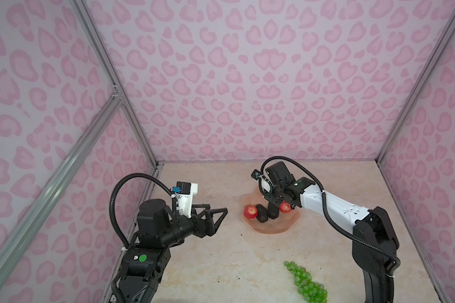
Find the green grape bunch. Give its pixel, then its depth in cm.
(315, 293), 78.6 cm
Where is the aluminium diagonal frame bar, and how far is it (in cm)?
(17, 241), 52.8 cm
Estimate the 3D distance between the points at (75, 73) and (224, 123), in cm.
55.9
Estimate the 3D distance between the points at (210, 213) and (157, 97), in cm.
65.3
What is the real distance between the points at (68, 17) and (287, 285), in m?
1.110
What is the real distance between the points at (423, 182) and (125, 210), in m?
1.262
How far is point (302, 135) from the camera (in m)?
1.148
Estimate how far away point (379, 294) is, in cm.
58.8
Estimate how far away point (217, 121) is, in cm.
108.8
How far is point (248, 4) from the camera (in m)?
0.765
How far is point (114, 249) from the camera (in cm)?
95.6
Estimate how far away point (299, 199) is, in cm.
66.5
